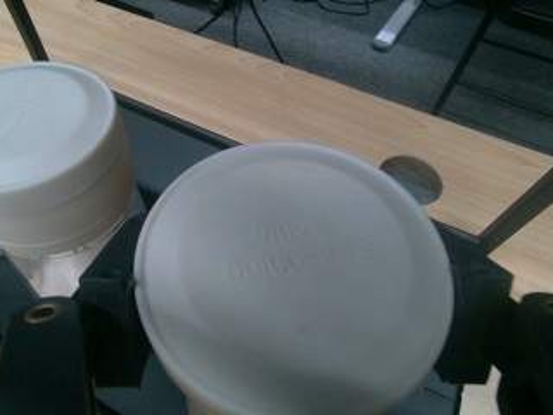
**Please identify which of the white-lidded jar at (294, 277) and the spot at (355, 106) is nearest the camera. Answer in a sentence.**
The nearer to the camera, of the white-lidded jar at (294, 277) and the spot at (355, 106), is the white-lidded jar at (294, 277).

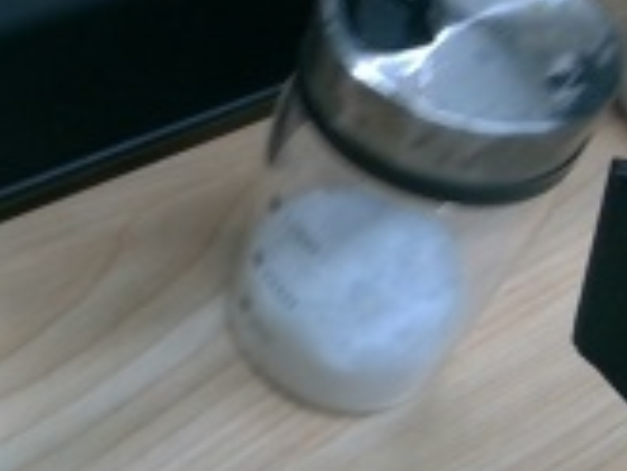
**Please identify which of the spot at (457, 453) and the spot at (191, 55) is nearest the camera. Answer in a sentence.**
The nearer to the camera, of the spot at (457, 453) and the spot at (191, 55), is the spot at (457, 453).

